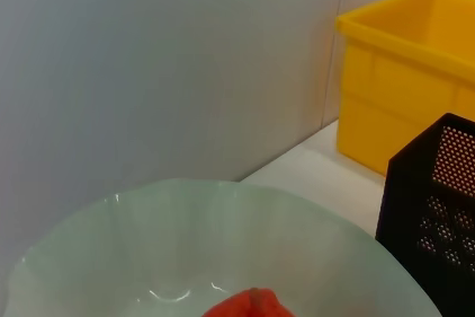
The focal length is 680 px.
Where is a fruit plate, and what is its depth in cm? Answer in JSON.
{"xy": [132, 267], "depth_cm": 40.6}
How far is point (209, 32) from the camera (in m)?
0.44
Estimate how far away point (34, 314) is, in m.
0.35
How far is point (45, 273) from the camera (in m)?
0.37
